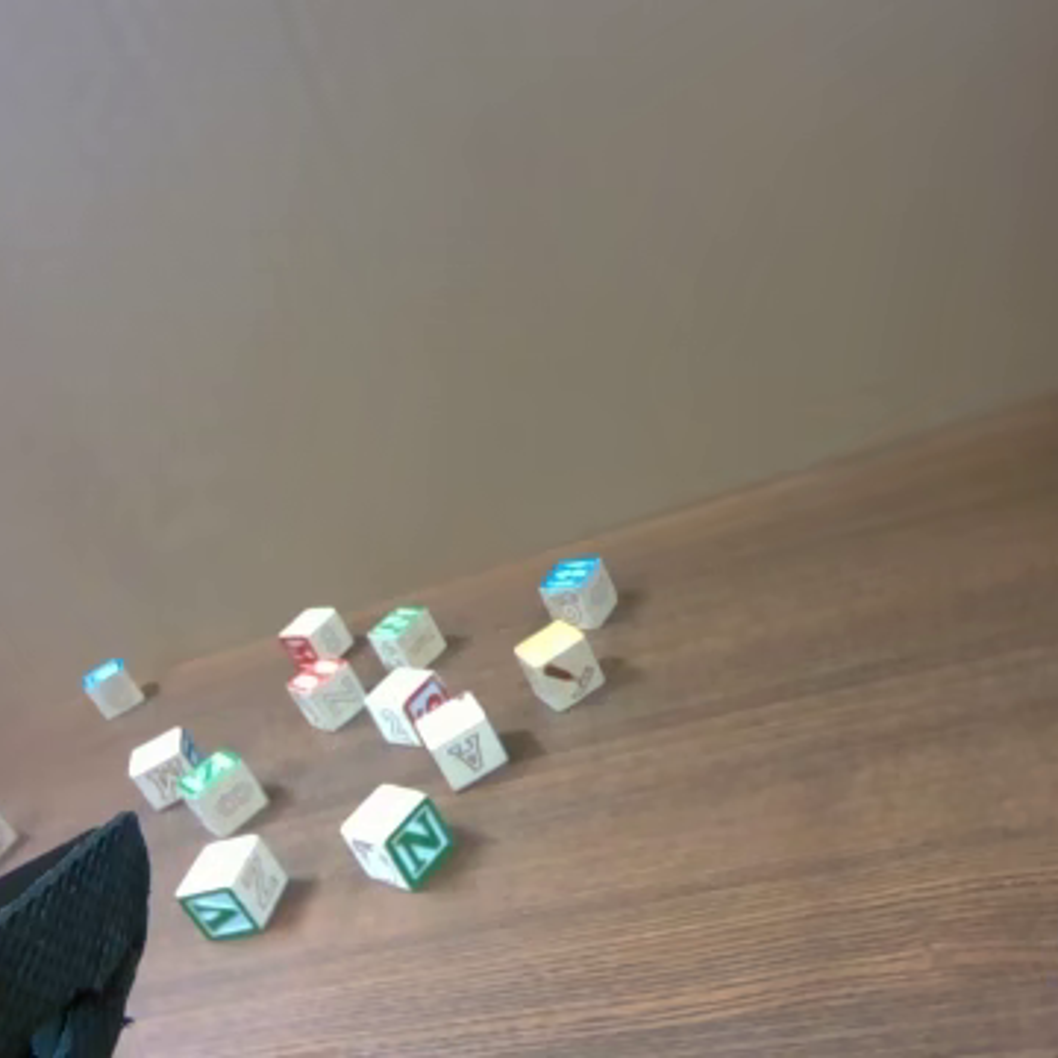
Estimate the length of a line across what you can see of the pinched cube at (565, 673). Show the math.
Physical size ≈ 3.8 cm
Opposite edges: (541, 634), (581, 698)
Size in pixels = √((581 - 541)² + (698 - 634)²) = 75 px
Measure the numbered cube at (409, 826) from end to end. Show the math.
Physical size ≈ 4.1 cm
Opposite edges: (365, 871), (434, 802)
Size in pixels = √((434 - 365)² + (871 - 802)²) = 98 px
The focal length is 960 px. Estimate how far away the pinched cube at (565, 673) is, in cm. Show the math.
Distance from the camera = focal length · physical size / size in pixels = 960 · 3.8 / 75 = 48.6 cm
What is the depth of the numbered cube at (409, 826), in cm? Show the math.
Distance from the camera = focal length · physical size / size in pixels = 960 · 4.1 / 98 = 40.2 cm
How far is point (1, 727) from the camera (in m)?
0.769
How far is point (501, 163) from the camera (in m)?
0.551
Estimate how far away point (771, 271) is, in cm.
56.4
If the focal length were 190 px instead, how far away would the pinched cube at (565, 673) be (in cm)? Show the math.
Distance from the camera = focal length · physical size / size in pixels = 190 · 3.8 / 75 = 9.6 cm
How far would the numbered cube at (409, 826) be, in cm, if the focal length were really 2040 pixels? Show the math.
Distance from the camera = focal length · physical size / size in pixels = 2040 · 4.1 / 98 = 85.3 cm
